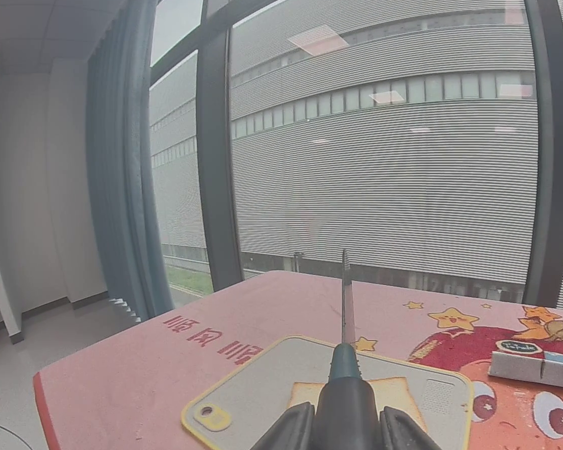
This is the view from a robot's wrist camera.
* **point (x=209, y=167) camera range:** 1395mm.
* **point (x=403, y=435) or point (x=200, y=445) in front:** Point (x=403, y=435).
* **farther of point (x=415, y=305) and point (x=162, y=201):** Point (x=162, y=201).
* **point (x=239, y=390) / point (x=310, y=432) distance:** 228mm.
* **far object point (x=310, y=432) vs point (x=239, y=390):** Point (x=239, y=390).
